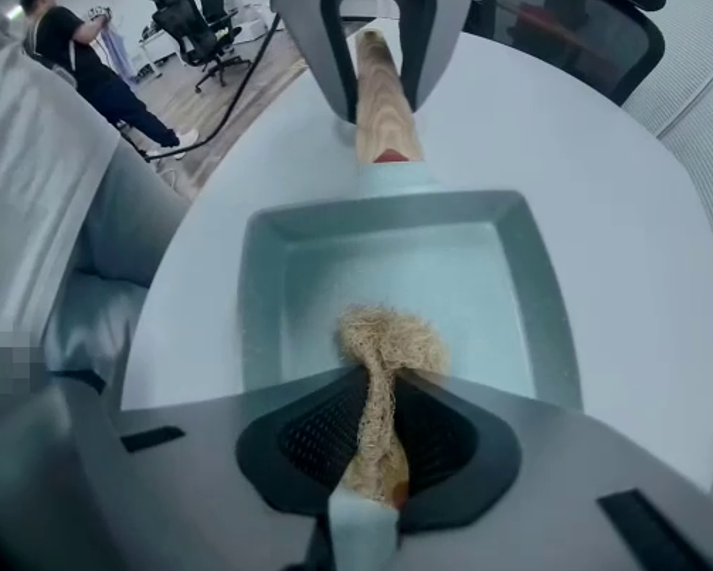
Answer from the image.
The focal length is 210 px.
(1) depth of the straw-coloured scrubber at (389, 343)
Solution: ~115 mm
(2) Work out how far point (265, 193) is from the camera's viewpoint.
Solution: ~159 mm
(3) Distance between point (430, 379) and the straw-coloured scrubber at (389, 343) please
Solution: ~29 mm
(4) Given 59 mm, is point (247, 340) nearer the camera than that? (yes/no)
Solution: no
(5) Could you figure out which of point (475, 131) and point (255, 91) is farther away?
Solution: point (255, 91)
(6) How far is point (255, 91) located from point (475, 131)?
Solution: ~1893 mm
(7) what is distance between point (399, 339) and point (247, 340)
Solution: ~77 mm
